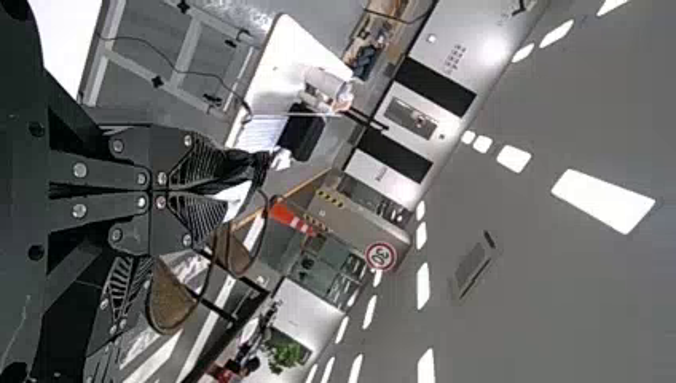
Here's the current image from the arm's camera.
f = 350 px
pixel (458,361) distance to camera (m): 3.28
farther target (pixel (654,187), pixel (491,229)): pixel (491,229)
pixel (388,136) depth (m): 8.79
